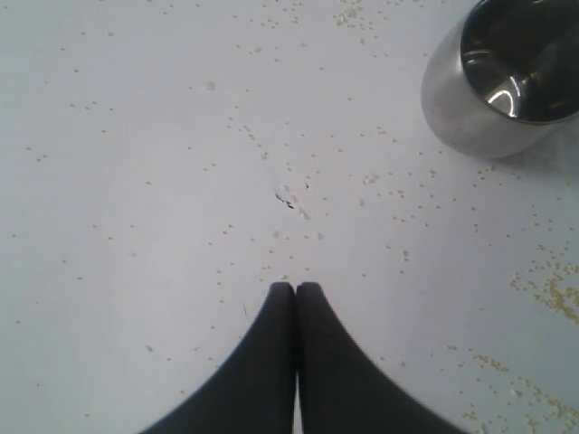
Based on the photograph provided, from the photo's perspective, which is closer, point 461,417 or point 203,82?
point 461,417

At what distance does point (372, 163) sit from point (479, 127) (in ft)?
0.240

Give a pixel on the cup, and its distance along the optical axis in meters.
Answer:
(507, 80), 0.262 meters

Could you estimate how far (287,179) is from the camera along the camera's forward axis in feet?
0.901

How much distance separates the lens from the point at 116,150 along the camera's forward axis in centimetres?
28.2

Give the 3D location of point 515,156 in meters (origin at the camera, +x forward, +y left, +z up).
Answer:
(0.270, -0.136, 0.024)

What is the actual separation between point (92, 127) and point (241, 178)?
10.1 cm

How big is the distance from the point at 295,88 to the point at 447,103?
0.100m

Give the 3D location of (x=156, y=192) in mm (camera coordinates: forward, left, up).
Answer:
(277, 82, 3)

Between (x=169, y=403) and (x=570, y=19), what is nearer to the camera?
(x=570, y=19)

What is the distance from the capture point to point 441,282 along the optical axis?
0.262 metres

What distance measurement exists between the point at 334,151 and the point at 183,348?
14.9 cm

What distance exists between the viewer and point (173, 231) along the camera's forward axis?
10.75 inches

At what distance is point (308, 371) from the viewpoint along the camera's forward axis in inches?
3.01

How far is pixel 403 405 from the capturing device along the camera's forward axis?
6.5 cm

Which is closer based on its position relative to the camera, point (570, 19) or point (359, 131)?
point (570, 19)

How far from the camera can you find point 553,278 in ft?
0.851

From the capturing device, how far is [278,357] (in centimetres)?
8.0
